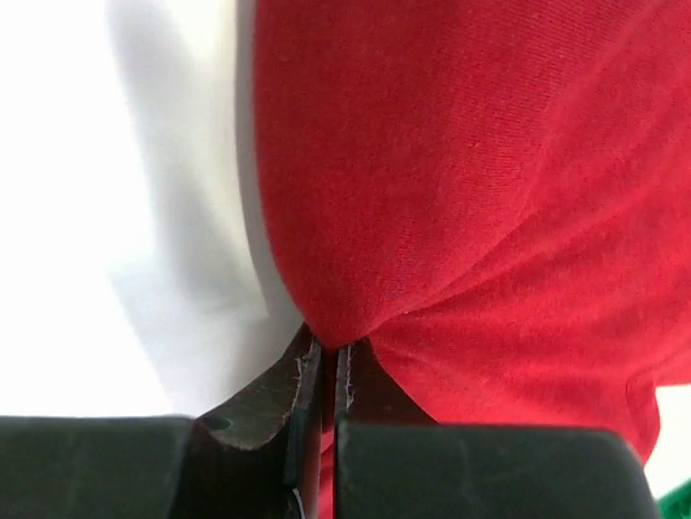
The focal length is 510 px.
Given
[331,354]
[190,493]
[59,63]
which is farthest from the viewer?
[331,354]

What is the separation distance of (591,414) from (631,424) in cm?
4.1

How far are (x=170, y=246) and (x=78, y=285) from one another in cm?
2.3

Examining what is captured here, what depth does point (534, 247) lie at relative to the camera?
16.4cm

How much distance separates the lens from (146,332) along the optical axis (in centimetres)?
13.2

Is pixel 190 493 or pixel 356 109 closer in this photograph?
pixel 190 493

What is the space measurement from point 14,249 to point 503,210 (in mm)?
119

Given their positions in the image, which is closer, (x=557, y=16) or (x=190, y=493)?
(x=190, y=493)

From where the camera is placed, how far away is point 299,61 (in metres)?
0.109

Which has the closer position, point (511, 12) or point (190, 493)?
point (190, 493)

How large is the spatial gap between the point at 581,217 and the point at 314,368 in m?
0.112

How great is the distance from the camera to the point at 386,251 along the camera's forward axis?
131 millimetres

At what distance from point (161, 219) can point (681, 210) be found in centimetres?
18.4

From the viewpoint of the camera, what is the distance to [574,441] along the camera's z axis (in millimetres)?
32

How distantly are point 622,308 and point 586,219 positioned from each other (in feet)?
0.168

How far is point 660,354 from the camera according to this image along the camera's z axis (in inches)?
8.79

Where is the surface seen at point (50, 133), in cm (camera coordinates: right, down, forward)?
(-5.7, -2.4, 9.8)

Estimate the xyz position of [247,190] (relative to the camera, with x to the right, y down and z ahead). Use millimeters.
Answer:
(-23, -16, 121)

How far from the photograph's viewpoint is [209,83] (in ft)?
0.341

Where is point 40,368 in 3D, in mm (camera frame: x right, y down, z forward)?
(-76, 27, 127)

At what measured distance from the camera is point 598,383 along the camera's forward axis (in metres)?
0.211

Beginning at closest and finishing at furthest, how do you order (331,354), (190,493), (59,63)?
(190,493) → (59,63) → (331,354)

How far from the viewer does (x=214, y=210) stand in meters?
0.120
